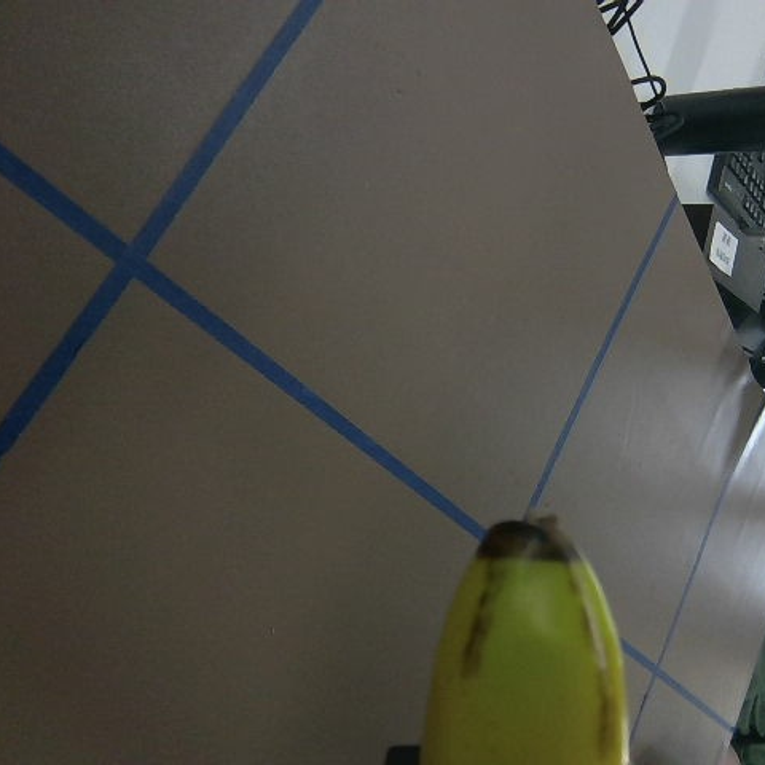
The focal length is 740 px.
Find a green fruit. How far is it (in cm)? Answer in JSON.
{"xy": [528, 689], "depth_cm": 13.7}
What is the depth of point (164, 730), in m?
0.398
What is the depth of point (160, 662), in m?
0.389
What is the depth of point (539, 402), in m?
0.617
